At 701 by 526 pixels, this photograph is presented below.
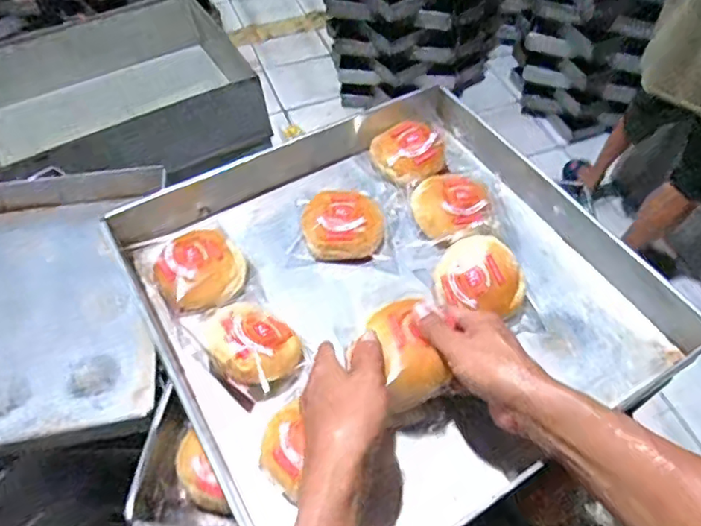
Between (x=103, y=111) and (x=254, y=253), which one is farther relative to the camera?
(x=103, y=111)

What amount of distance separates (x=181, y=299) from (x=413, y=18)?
1694 millimetres

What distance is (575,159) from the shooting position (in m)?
2.081

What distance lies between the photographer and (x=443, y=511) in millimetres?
509

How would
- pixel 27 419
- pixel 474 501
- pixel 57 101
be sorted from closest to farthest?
pixel 474 501
pixel 27 419
pixel 57 101

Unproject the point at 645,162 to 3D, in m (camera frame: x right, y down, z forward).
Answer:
(0.979, -0.333, 1.852)

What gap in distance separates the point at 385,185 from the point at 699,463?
0.468 metres

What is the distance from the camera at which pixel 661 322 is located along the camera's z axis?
0.575 metres

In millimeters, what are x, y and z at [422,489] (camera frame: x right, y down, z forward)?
(65, 203, 516)

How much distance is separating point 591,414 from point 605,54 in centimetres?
172.8

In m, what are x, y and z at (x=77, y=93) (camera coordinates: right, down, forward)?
(-0.758, -0.473, 1.672)

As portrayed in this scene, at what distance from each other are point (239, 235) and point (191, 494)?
283mm

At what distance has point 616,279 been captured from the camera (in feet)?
1.989

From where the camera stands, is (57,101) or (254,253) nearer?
(254,253)

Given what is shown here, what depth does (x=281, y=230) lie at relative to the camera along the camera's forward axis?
0.694 meters

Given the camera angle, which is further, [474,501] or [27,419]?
[27,419]

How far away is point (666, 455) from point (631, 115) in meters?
1.707

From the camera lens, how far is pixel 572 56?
192.3 centimetres

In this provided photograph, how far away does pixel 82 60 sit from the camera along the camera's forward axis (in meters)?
1.671

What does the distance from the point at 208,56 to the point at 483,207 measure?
143.4 centimetres

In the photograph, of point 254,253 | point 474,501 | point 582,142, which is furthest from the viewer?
point 582,142

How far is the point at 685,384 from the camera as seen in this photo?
147.3cm

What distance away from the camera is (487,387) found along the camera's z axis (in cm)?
44.1
